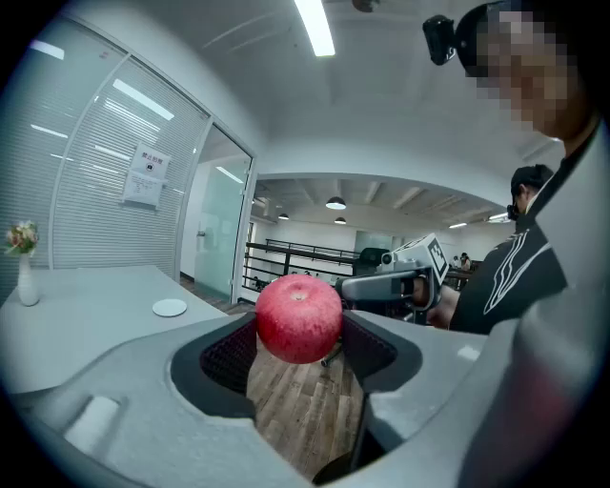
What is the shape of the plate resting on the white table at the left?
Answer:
The plate is round.
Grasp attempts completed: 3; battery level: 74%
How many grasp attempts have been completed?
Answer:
A total of 3 grasp attempts have been completed.
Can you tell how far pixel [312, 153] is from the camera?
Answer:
around 2.01 m
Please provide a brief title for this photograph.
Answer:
Robotic gripper demonstration in an office
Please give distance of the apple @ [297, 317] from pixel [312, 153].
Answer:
around 2.39 m
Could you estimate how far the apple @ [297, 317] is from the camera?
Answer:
around 0.08 m
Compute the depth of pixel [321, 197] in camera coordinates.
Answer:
around 5.92 m
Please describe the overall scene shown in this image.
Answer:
A wide-angle view shows a bright indoor workspace with glass partitions, white tables and ceiling lights. A gripper holds a piece of fruit in the foreground, while people wearing dark head-mounted devices stand on the right. A vase of flowers is visible on the left, and a dark railing runs across the background.
